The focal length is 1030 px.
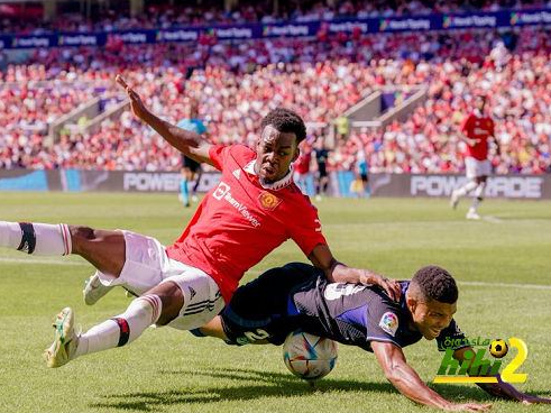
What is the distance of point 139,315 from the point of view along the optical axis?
232 inches

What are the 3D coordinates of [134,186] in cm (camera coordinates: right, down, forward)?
(-604, -84, 4374)

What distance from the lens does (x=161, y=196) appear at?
125ft

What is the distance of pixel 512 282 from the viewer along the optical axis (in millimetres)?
12683

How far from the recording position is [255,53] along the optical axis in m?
50.7

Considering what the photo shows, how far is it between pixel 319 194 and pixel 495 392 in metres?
32.7

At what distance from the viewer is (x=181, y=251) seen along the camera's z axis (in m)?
6.76

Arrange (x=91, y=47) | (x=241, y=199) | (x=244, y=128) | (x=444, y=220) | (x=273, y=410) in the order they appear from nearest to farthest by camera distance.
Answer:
(x=273, y=410) → (x=241, y=199) → (x=444, y=220) → (x=244, y=128) → (x=91, y=47)

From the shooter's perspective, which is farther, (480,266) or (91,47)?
(91,47)

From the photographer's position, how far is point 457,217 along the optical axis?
83.8 ft

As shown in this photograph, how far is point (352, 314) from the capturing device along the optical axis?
6.29 meters

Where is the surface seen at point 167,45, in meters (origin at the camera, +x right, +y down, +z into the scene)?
(-5.69, -8.51, 54.18)

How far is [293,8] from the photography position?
52586 mm

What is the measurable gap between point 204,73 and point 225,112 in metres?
4.63

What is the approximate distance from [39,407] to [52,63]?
53.3m

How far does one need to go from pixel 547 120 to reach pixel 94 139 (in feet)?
71.2

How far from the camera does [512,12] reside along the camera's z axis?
141 feet

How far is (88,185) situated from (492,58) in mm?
18177

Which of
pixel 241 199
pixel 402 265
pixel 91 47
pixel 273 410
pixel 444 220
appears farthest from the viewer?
pixel 91 47

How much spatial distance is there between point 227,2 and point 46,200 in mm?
24550

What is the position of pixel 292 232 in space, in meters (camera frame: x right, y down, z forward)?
(0.11, 0.17, 6.74)

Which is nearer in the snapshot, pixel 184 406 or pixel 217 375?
pixel 184 406

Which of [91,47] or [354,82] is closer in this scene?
[354,82]
